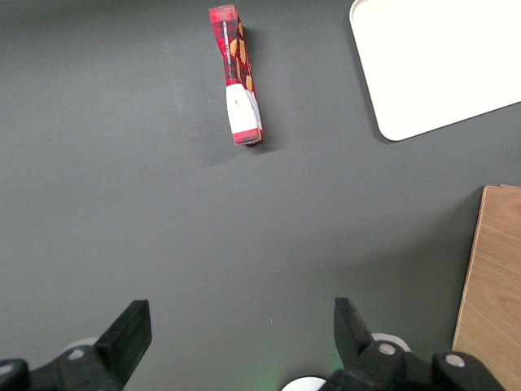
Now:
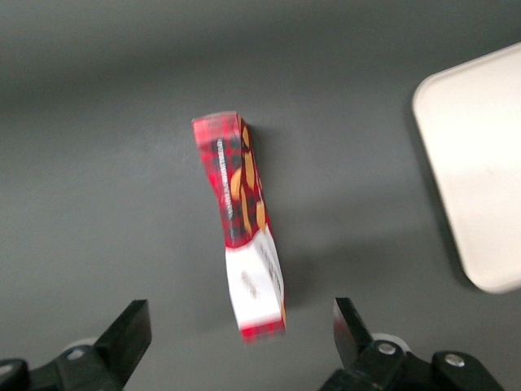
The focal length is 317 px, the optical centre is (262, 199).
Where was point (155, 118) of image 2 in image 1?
[182, 21]
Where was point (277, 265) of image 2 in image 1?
[257, 112]
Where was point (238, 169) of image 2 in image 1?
[235, 39]
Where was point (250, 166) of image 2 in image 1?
[243, 49]
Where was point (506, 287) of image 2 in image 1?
[404, 139]
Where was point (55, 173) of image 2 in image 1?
[117, 56]
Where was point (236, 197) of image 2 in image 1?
[233, 55]
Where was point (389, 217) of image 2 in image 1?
[332, 92]
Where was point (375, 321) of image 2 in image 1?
[321, 160]
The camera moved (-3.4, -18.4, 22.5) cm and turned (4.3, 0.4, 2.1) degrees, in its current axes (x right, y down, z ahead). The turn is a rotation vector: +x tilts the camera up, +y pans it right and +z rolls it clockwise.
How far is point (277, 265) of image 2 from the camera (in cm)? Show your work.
Match in image 1: (257, 112)
Lens distortion: small
Corrected for the turn = (257, 112) rotated by (-4.3, -0.4, -2.1) degrees = (252, 137)
Disparity in y = 137 - 265 = -128 px
Pixels from centre = 137 - 199 = -62 px
Depth = (focal length · move down - pixels from centre · move ahead) / disparity = (317 · (-18.4) - (-62) · 22.5) / (-128) = (-5832.8 - (-1395)) / (-128) = -4437.8 / (-128) = 34.7 cm
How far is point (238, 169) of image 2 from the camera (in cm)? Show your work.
Match in image 1: (235, 39)
Lens distortion: small
Corrected for the turn = (235, 39) rotated by (-4.3, -0.4, -2.1) degrees = (228, 69)
Disparity in y = 69 - 169 = -100 px
Pixels from centre = 69 - 199 = -130 px
Depth = (focal length · move down - pixels from centre · move ahead) / disparity = (317 · (-18.4) - (-130) · 22.5) / (-100) = (-5832.8 - (-2925)) / (-100) = -2907.8 / (-100) = 29.1 cm
